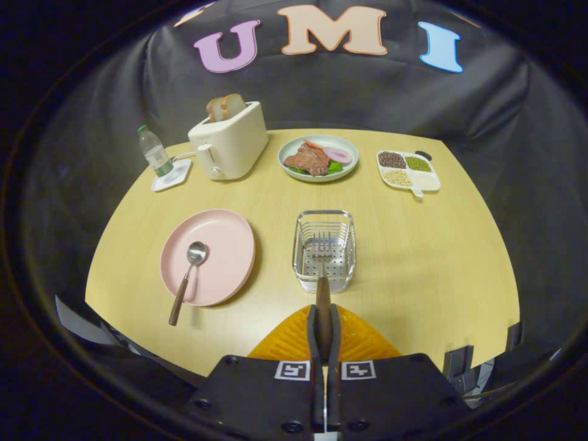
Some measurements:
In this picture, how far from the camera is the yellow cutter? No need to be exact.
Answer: can't see any yellow cutter
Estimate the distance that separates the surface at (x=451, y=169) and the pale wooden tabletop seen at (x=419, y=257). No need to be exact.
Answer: 384 millimeters
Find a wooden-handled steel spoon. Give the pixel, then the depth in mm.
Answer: (x=187, y=279), 304 millimeters
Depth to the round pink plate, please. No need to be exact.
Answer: 367 millimeters
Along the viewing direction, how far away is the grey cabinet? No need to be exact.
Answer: not in the image
